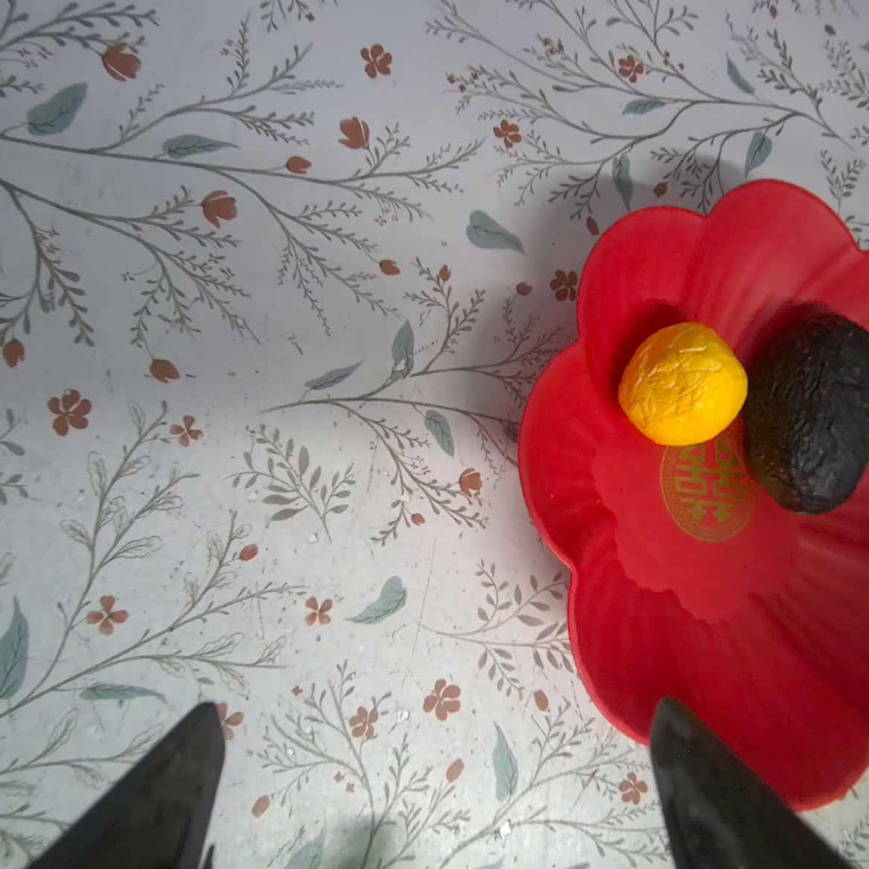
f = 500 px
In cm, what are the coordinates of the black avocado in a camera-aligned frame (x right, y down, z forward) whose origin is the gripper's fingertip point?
(17.8, -6.5, 13.8)
